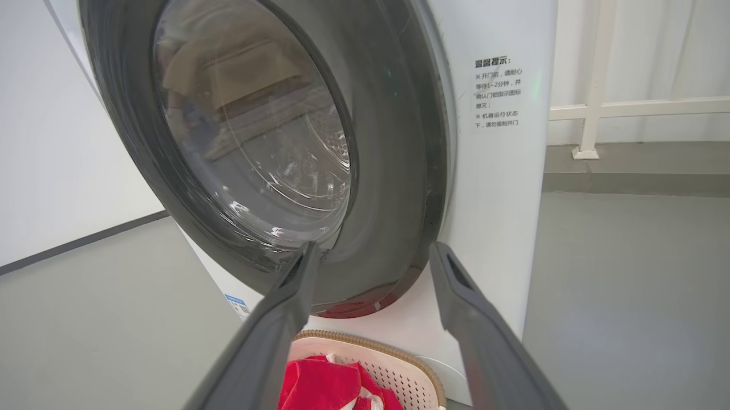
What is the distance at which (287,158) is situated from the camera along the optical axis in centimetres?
37.4

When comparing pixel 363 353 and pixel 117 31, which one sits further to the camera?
pixel 363 353

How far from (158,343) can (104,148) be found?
123.1 cm

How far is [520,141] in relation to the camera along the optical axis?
0.667ft

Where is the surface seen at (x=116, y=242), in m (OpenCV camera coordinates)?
(-1.372, 0.081, 1.501)

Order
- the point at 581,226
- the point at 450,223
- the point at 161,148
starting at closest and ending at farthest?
the point at 450,223, the point at 161,148, the point at 581,226

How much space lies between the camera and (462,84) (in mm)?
200

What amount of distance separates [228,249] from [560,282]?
27.98 inches

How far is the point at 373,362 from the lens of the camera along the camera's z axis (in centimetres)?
45.7

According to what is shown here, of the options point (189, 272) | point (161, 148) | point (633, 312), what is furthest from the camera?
point (189, 272)

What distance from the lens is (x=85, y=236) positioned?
1496mm

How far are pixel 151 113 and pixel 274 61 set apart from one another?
0.214m

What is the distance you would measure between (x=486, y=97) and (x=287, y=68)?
0.666 ft

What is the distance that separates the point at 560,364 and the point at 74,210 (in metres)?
2.156

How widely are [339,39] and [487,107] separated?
0.379ft

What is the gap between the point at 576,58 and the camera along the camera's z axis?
888 millimetres

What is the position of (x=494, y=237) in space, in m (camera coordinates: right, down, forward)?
(0.119, 0.009, 0.255)

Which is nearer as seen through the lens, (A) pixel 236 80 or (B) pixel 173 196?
(A) pixel 236 80

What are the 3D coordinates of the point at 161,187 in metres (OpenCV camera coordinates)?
(-0.315, -0.064, 0.424)

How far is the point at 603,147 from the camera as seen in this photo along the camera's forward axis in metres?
1.025

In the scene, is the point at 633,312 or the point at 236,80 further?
the point at 633,312

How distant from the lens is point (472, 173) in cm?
23.2

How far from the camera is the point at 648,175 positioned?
82.0 centimetres
